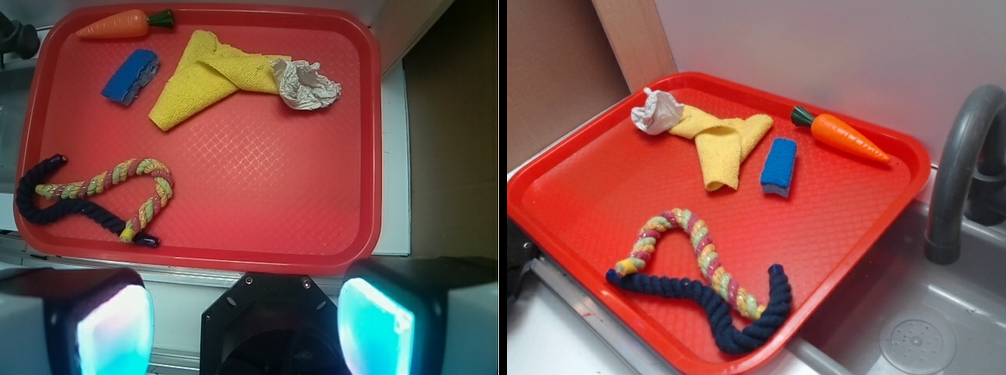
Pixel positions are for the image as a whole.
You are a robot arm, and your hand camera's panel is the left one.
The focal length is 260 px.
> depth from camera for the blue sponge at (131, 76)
28.7 cm.
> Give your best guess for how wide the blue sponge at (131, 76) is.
3.4 cm.
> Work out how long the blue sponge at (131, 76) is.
7.4 cm.
